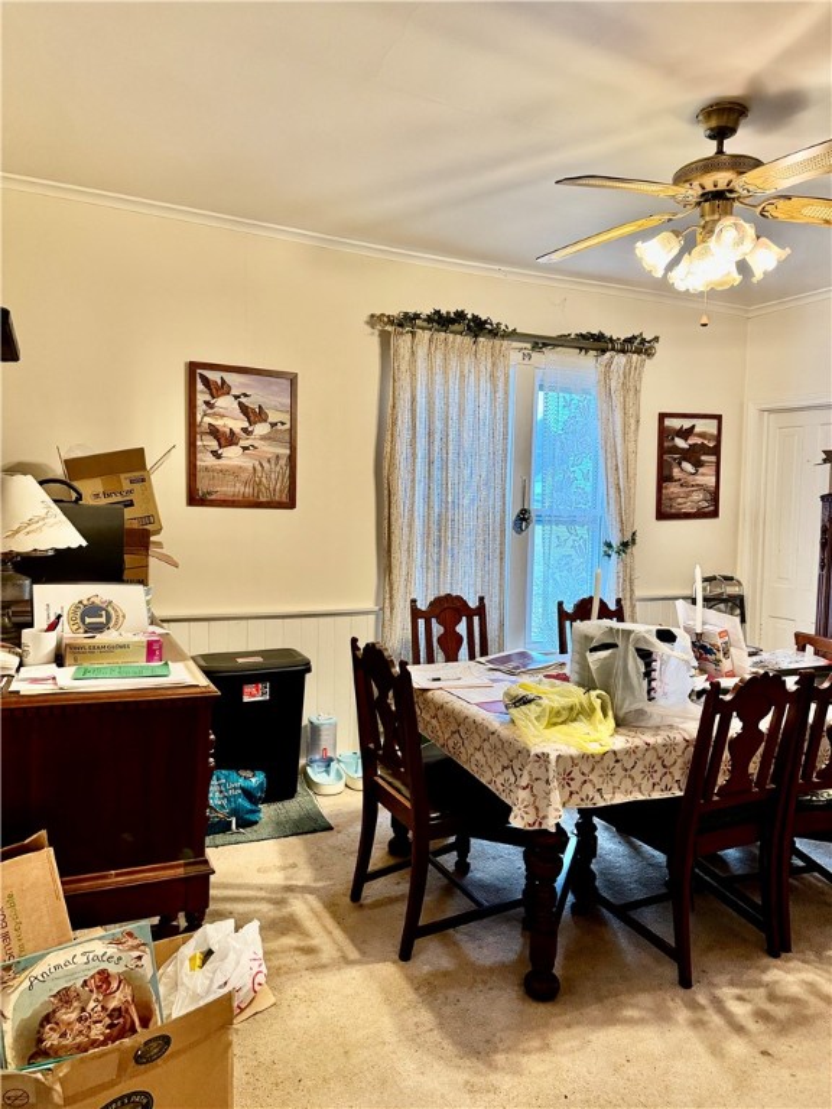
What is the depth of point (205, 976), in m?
1.937
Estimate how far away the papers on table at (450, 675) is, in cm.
284.8
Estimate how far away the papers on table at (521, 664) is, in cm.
301.8
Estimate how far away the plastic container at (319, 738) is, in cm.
388.9
